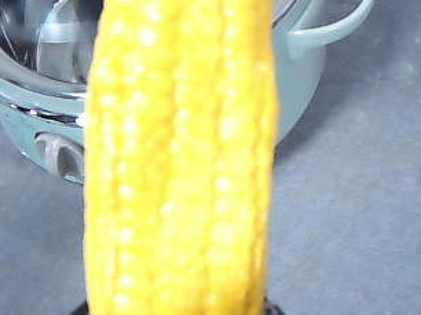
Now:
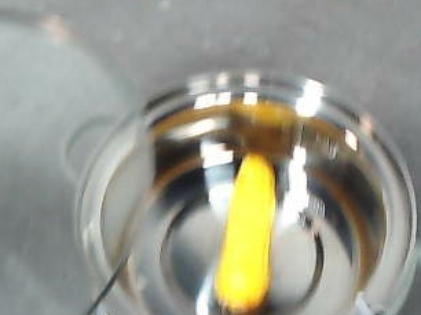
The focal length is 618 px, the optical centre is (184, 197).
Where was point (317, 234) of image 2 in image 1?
hidden
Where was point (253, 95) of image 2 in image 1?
out of view
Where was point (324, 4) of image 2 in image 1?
out of view
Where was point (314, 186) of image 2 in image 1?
out of view
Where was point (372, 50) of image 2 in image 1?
out of view
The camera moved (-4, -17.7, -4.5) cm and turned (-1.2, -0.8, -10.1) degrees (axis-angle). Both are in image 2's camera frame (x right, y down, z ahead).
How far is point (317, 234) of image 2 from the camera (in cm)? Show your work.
In image 1: hidden, so can't triangulate
Depth by eye ≈ 51.5 cm
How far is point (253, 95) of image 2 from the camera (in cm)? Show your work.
In image 1: out of view, so can't triangulate
Depth by eye ≈ 47.0 cm
